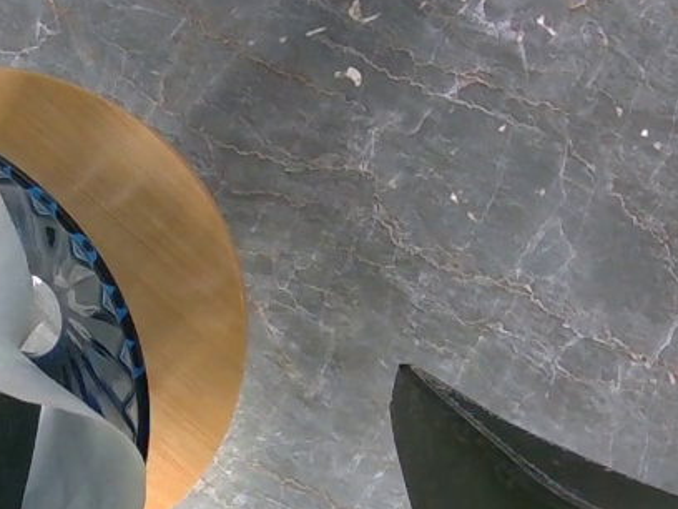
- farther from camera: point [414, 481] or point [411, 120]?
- Point [411, 120].
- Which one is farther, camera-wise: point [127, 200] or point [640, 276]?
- Point [640, 276].
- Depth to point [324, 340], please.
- 31.0 cm.
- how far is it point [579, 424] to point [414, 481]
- 20.8 cm.
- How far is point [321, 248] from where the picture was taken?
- 30.6 cm.
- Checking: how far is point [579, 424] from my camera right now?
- 32.2 cm.
